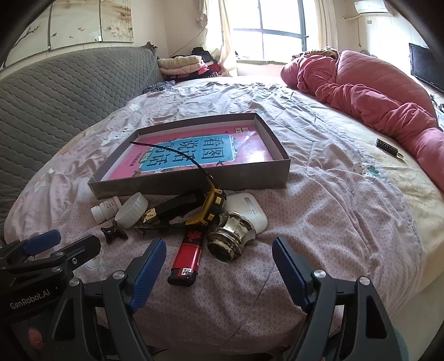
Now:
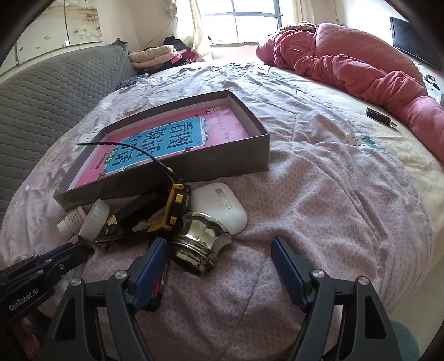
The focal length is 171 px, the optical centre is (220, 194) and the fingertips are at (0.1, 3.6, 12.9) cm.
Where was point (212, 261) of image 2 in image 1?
[240, 249]
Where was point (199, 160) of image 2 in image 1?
[231, 174]
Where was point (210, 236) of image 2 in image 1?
[242, 230]
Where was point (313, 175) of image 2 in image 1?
[321, 195]
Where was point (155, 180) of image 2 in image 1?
[193, 185]
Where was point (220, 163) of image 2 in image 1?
[249, 177]
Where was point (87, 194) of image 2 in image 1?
[124, 187]
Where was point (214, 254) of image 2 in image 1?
[242, 245]
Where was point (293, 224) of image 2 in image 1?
[302, 229]
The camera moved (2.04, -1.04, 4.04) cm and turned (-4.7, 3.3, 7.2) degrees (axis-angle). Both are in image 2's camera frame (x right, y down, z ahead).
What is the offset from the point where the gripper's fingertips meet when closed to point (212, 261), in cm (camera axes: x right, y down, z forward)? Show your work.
In image 1: (240, 249)
Lens distortion: small
Without the rotation = (240, 249) rotated by (4.7, -3.3, -7.2) degrees = (235, 231)
Shift in y = 231 - 261 = -30 px
Pixels from centre = 231 - 194 = 37 px
Depth = (focal length × move down - pixels from centre × move ahead) / shift = (171 × (-1.04) - 37 × 4.04) / (-30) = (-177.84 - 149.48) / (-30) = -327.32 / (-30) = 10.9 cm
Right of the camera ≈ -0.6 cm
Down from the camera ≈ 4.5 cm
Offset = (right, down, depth) - fingertips = (-0.6, 4.5, 10.9) - (0.1, 3.6, 12.9) = (-0.7, 0.9, -2.0) cm
Between the fingers? yes
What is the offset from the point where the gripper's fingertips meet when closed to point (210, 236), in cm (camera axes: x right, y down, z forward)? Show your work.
In image 1: (242, 230)
Lens distortion: small
Without the rotation = (242, 230) rotated by (4.7, -3.3, -7.2) degrees = (235, 213)
Shift in x = 235 - 210 = 25 px
Pixels from centre = 235 - 220 = 15 px
Depth = (focal length × move right - pixels from centre × move ahead) / shift = (171 × 2.04 - 15 × 4.04) / 25 = (348.84 - 60.6) / 25 = 288.24 / 25 = 11.5 cm
Right of the camera = (x - centre x) × depth / focal length = (210 - 220) × 11.5 / 171 = -0.7 cm
Down from the camera = (y - centre y) × depth / focal length = (236 - 194) × 11.5 / 171 = 2.8 cm
Offset = (right, down, depth) - fingertips = (-0.7, 2.8, 11.5) - (0.1, 3.6, 12.9) = (-0.8, -0.8, -1.4) cm
Between the fingers? maybe
